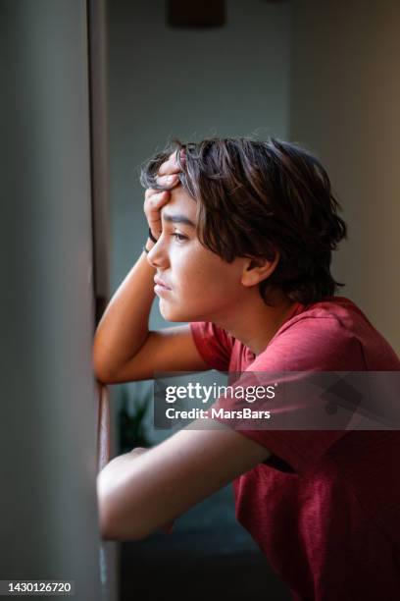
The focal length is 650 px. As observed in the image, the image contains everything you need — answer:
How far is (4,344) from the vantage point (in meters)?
0.46

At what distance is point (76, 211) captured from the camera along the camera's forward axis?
544 mm

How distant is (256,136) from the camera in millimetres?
721

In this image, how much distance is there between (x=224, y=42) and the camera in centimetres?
76

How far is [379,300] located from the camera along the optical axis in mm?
711

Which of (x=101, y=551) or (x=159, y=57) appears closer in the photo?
(x=101, y=551)

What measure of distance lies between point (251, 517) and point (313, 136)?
0.43m

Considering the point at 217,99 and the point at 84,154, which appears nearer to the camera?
the point at 84,154

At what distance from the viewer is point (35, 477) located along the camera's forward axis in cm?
49

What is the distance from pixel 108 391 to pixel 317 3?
0.52 meters

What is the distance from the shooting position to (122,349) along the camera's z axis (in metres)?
0.81

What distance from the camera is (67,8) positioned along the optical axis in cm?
48

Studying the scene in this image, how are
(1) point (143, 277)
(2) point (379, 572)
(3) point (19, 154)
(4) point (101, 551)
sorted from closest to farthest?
(3) point (19, 154) < (4) point (101, 551) < (2) point (379, 572) < (1) point (143, 277)

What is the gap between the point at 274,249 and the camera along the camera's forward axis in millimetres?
652

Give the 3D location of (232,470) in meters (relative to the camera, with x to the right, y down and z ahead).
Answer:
(0.03, 0.14, 0.53)

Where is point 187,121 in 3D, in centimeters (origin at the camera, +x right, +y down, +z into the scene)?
(-1, -21, 76)

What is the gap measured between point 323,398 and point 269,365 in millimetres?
59

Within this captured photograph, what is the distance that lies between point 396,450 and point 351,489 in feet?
0.19

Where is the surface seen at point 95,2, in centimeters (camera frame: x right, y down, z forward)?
(-12, -33, 73)

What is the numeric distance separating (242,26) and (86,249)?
1.11 ft

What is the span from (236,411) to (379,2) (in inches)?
18.0

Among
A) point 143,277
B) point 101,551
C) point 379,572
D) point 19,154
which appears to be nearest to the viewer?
point 19,154
